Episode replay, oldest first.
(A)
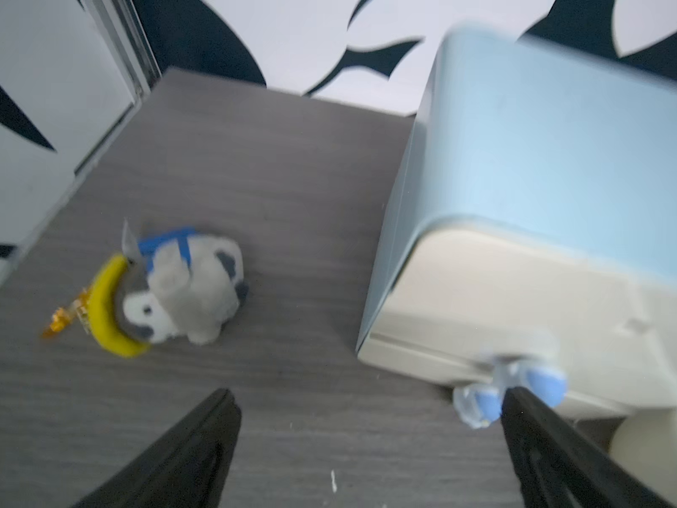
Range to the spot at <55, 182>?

Roughly 32.8 centimeters from the viewpoint.

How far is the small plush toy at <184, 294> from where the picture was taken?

Somewhere near 17.1 centimeters.

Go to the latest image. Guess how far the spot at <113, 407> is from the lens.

Depth: 18.8 centimeters.

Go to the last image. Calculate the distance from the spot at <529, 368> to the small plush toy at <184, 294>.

Estimated: 18.7 centimeters.

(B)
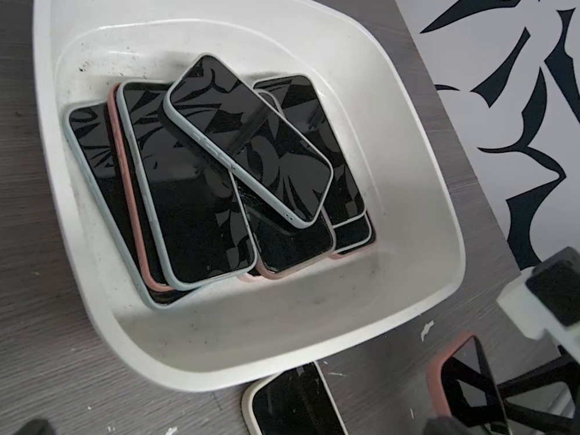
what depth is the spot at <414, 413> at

Somewhere near 38.3 centimeters.

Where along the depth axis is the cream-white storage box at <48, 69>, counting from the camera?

Roughly 18.7 centimeters from the viewpoint.

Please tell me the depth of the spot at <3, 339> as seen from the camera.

I'd estimate 19.5 centimeters.

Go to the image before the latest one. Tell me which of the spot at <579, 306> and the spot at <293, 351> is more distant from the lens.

That's the spot at <293, 351>.

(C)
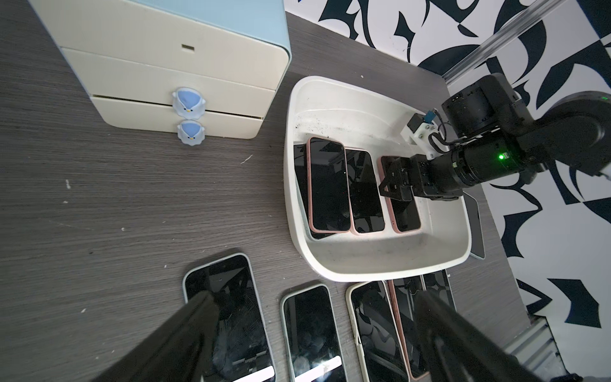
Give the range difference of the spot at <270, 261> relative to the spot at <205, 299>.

The spot at <270, 261> is farther by 20.6 centimeters.

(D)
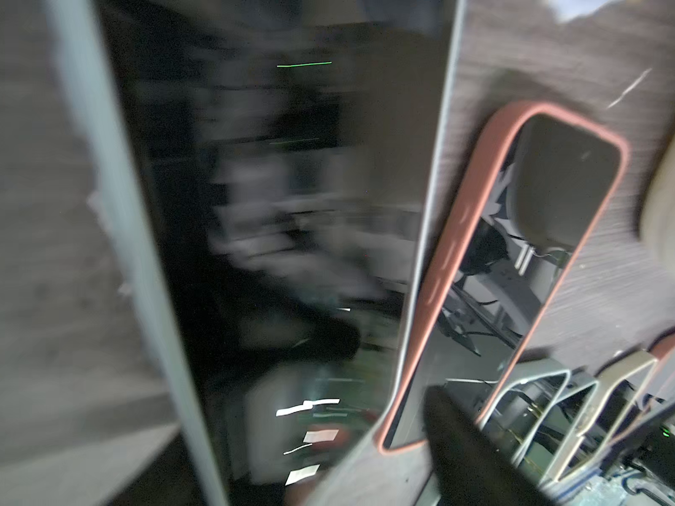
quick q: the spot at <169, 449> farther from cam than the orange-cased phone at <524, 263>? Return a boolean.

False

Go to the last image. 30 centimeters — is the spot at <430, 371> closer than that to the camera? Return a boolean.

True

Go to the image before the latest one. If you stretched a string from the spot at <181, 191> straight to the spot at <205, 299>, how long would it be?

Around 22.0 centimeters, point to point.

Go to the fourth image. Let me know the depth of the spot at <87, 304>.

I'd say 6.3 centimeters.

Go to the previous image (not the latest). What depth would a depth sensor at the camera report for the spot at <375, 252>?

Around 37.2 centimeters.

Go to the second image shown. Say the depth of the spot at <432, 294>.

The camera is 33.1 centimeters from the spot at <432, 294>.

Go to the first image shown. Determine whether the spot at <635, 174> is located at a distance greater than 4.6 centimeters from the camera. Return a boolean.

True

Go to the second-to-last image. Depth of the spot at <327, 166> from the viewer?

Roughly 35.5 centimeters.

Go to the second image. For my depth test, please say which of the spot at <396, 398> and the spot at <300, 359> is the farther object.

The spot at <396, 398> is farther.

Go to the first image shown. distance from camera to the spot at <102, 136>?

Somewhere near 37.3 centimeters.

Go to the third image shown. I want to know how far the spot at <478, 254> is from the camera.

I'd say 49.7 centimeters.

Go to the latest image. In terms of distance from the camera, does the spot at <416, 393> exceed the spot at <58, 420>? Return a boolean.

True

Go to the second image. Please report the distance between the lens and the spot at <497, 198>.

I'd say 72.2 centimeters.

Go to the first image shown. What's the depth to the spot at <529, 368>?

About 13.2 centimeters from the camera.

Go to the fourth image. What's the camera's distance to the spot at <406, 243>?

It's 9.3 centimeters away.

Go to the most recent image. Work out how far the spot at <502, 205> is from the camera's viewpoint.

Roughly 10.7 centimeters.

